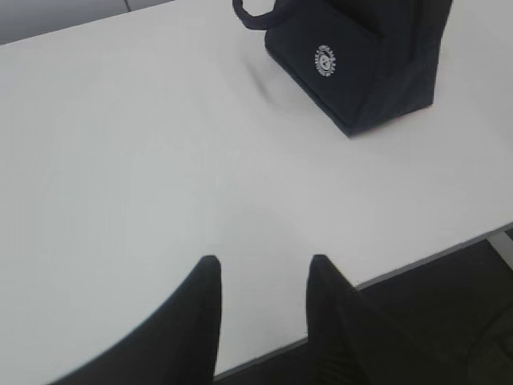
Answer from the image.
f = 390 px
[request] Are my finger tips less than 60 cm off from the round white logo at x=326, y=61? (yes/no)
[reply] Yes.
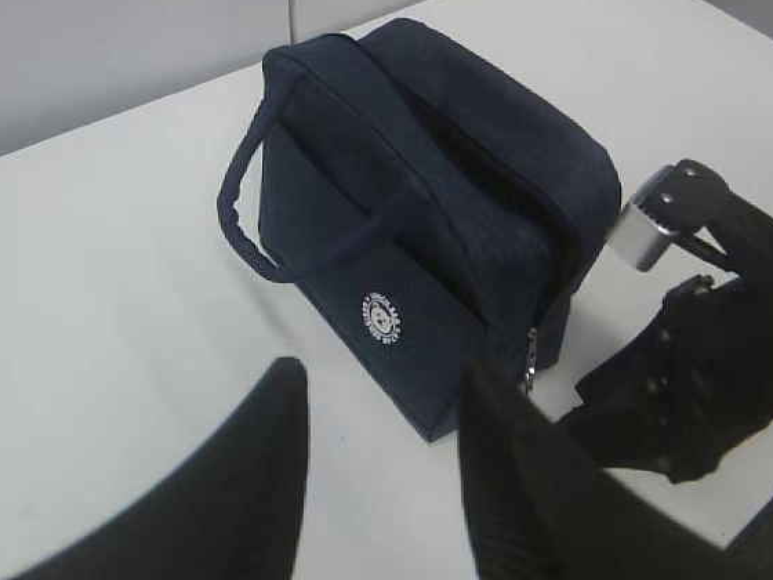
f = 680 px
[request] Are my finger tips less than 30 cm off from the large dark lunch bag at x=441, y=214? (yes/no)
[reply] Yes.
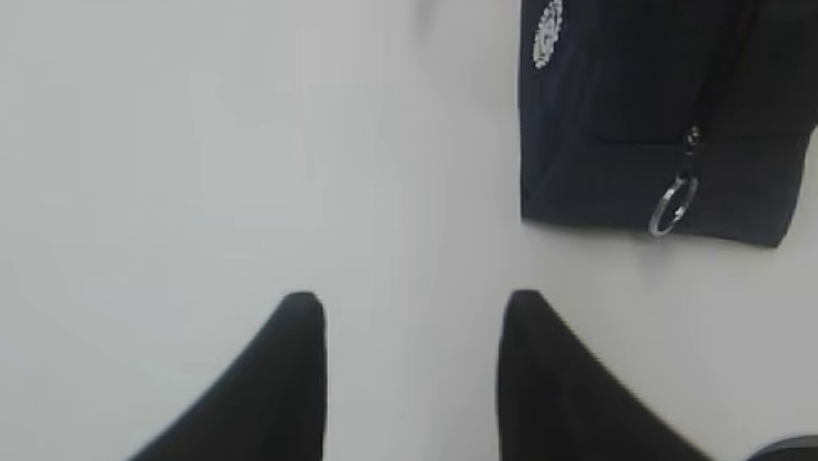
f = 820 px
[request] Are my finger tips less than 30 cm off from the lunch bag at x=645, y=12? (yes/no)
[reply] Yes.
